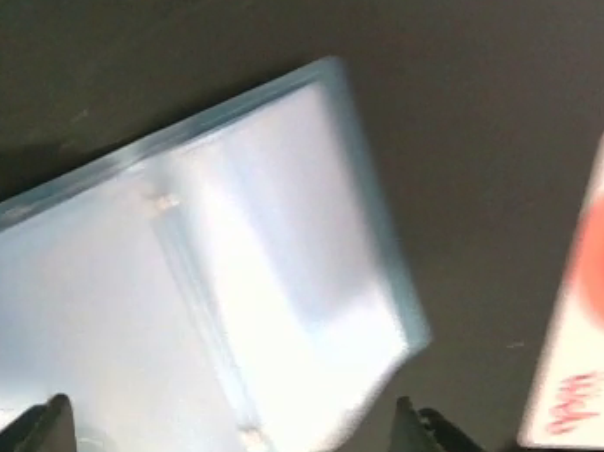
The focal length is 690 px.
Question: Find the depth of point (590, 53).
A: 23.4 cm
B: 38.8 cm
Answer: B

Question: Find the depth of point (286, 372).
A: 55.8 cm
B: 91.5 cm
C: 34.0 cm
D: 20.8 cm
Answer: D

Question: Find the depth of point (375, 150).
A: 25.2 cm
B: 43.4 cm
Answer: A

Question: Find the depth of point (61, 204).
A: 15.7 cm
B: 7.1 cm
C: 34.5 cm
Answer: A

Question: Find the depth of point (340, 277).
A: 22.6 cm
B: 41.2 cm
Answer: A

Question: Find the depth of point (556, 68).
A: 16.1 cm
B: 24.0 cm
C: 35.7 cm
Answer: C

